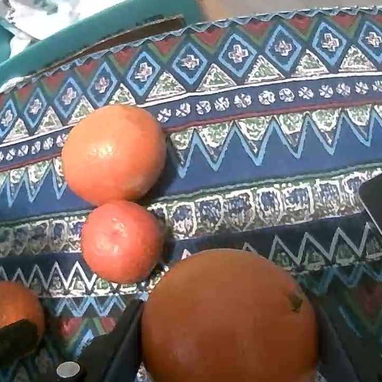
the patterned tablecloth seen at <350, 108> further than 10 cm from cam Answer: Yes
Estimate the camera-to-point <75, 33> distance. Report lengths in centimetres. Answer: 39.3 cm
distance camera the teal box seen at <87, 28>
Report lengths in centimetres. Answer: 39.2 cm
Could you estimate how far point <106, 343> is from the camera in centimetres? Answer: 8.6 cm
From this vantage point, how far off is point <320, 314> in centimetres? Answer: 9.3 cm
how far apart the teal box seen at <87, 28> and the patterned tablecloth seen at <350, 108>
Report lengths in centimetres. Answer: 35.9 cm
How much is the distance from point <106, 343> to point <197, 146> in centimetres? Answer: 15.4 cm
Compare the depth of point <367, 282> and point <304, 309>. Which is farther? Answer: Point <367, 282>
